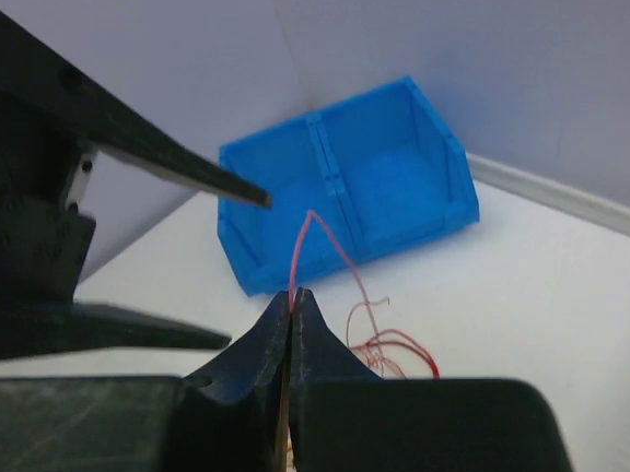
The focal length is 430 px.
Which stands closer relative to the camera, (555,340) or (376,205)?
(555,340)

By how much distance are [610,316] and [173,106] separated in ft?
2.234

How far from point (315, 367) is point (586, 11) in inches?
18.92

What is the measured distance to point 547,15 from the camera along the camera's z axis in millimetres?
440

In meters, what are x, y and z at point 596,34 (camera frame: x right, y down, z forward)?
(0.270, -0.194, 0.416)

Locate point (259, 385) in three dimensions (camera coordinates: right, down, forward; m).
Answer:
(-0.009, 0.025, 0.070)

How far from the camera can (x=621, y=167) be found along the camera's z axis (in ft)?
1.584

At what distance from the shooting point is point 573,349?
41.2 cm

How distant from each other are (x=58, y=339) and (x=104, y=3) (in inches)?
24.60

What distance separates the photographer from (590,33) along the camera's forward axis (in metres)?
0.420

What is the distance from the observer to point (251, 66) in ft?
2.577

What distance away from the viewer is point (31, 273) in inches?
6.59

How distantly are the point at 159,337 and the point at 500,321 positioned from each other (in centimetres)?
38.3

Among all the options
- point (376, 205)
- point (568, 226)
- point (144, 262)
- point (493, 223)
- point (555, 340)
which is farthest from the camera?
point (144, 262)

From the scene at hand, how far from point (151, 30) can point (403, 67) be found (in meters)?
0.387

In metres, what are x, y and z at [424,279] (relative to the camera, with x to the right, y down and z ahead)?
(0.132, 0.052, 0.518)

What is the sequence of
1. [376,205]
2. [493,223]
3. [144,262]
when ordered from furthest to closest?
[144,262], [376,205], [493,223]

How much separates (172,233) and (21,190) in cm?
59.5

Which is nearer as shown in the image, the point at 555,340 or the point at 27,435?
the point at 27,435

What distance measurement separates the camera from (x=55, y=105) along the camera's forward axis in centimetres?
14.3

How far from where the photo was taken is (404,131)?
2.204ft

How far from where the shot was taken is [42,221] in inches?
6.58

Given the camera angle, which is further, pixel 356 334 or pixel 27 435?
pixel 356 334
